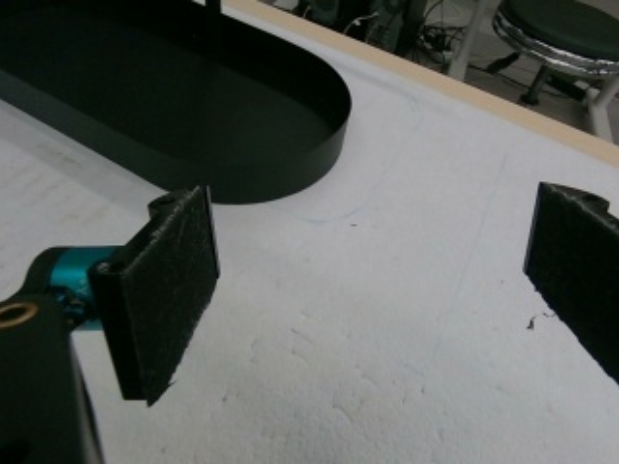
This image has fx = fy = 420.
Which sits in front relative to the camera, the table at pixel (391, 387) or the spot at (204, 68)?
The table at pixel (391, 387) sits closer.
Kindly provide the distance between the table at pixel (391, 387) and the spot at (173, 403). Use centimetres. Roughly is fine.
Around 9 centimetres.
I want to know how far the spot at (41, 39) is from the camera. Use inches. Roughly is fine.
Around 13 inches.
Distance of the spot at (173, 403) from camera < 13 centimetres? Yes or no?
No.
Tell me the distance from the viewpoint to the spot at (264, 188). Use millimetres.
Roughly 243 millimetres from the viewpoint.
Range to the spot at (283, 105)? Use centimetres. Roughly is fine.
Roughly 32 centimetres.
